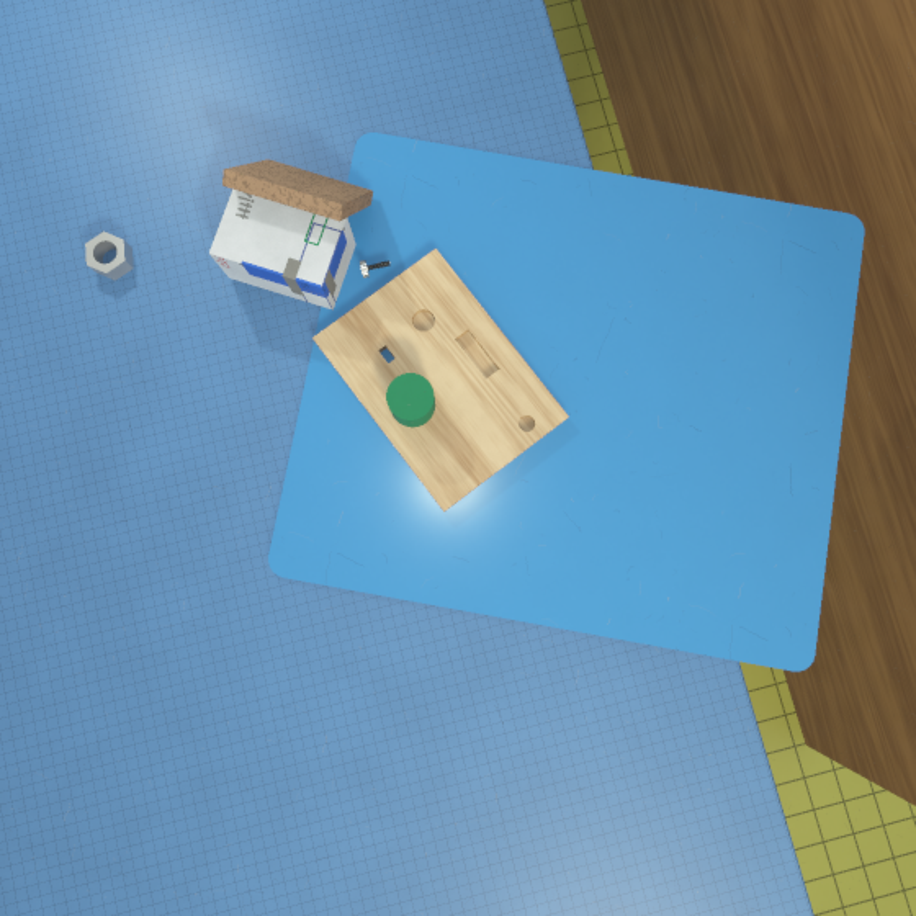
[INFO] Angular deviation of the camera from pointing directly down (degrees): 7 deg
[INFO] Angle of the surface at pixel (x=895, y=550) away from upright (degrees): 0 deg
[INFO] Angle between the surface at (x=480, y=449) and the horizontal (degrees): 0 deg
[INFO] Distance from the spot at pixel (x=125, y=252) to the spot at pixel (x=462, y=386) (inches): 12 inches
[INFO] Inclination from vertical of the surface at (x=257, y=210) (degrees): 90 deg
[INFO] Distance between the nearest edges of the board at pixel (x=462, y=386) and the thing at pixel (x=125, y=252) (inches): 7 inches
